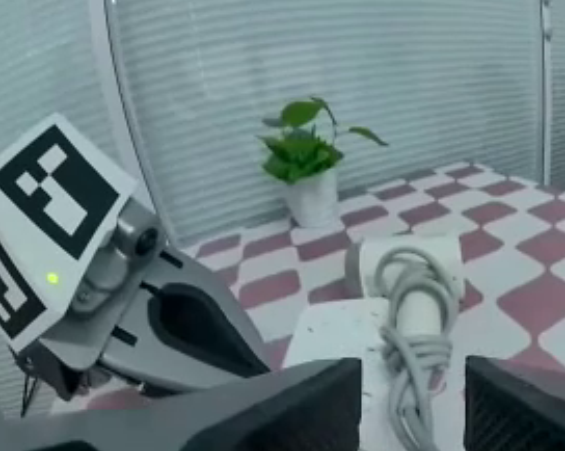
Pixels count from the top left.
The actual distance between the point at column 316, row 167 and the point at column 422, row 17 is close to 18 inches.
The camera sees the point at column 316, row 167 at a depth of 20 inches.
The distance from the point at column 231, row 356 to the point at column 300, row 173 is 14 inches.
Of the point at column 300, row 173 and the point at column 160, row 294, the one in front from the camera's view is the point at column 160, row 294.
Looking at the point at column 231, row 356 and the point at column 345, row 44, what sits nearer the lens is the point at column 231, row 356.
